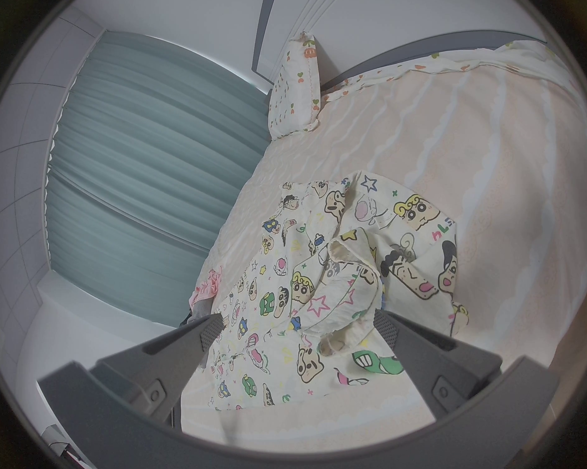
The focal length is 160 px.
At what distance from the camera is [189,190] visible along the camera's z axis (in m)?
1.373

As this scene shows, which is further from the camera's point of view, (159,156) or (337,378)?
(159,156)

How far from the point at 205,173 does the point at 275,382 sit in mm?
1632

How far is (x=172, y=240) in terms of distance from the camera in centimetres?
148.8

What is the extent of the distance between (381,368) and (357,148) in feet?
1.046

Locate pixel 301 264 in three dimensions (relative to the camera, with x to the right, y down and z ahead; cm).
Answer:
(1.3, 4.6, 24.5)

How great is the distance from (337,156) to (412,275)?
0.938 ft

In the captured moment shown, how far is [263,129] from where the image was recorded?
137.9cm

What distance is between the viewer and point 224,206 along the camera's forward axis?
156.5cm

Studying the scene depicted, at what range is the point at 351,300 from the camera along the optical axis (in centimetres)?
13.5

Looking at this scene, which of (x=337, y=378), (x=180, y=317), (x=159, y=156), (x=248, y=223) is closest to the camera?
(x=337, y=378)

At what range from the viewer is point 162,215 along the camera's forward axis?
136.9 cm

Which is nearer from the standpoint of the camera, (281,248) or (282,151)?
(281,248)

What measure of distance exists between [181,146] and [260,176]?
0.995 meters

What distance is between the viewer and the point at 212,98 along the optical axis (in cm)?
108.7

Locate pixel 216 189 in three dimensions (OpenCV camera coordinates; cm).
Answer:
(-74.9, -44.1, 146.5)

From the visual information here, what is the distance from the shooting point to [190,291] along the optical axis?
70.45 inches

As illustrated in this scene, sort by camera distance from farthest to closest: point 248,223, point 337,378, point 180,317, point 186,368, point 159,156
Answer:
point 180,317 > point 159,156 > point 248,223 > point 337,378 > point 186,368

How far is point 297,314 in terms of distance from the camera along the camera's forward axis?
18.2 centimetres

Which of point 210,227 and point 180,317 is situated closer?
point 210,227

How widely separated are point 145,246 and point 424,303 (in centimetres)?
215.1

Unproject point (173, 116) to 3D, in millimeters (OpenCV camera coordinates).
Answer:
(-1067, -1050, 1034)

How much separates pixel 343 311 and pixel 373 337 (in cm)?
3.5
